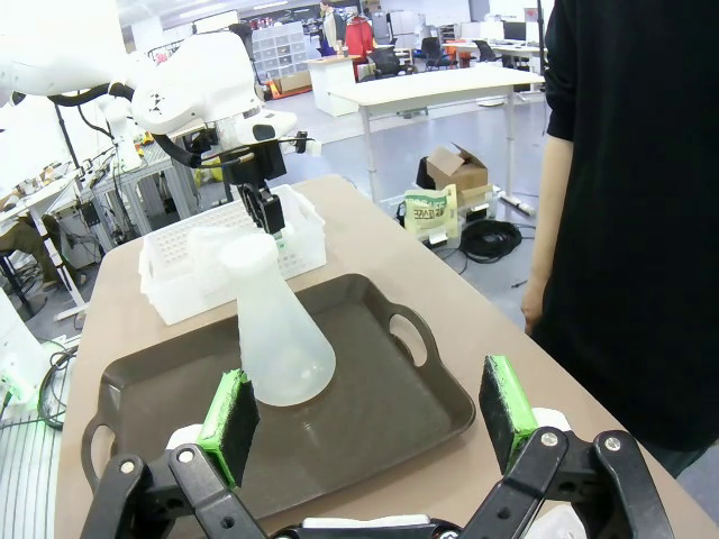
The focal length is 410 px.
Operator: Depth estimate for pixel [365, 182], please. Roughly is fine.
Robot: 3.2 metres
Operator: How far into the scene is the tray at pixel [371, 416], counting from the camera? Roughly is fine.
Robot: 0.4 metres
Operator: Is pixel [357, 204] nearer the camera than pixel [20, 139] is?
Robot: yes
